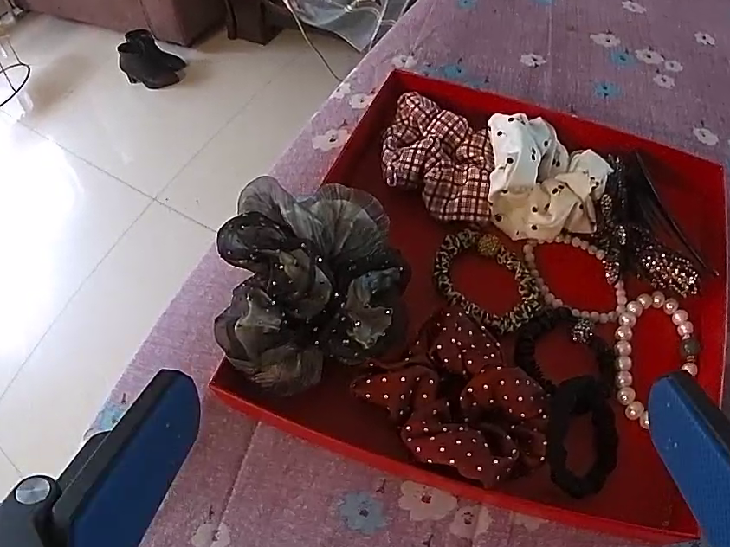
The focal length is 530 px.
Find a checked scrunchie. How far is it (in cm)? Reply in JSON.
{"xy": [439, 166], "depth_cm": 30.6}
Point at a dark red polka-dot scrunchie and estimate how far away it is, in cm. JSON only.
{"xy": [469, 408], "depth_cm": 23.6}
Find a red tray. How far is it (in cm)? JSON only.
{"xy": [604, 495], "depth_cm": 22.5}
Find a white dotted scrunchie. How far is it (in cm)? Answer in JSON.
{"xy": [539, 179], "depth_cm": 31.8}
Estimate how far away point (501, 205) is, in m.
0.304
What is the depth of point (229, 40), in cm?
178.4
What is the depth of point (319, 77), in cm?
163.8
